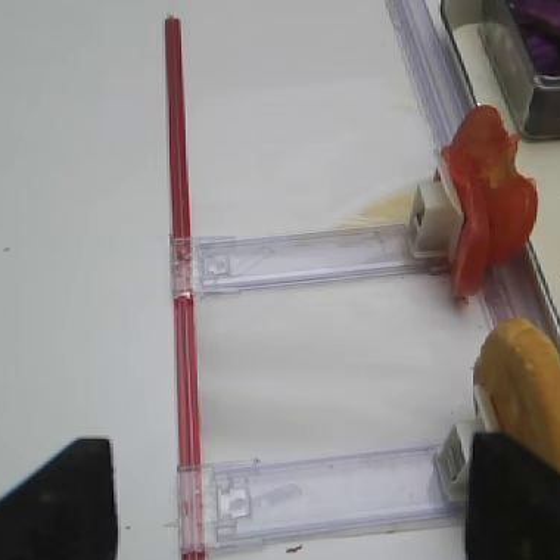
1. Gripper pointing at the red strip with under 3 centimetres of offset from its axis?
no
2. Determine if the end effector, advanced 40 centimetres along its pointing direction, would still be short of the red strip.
no
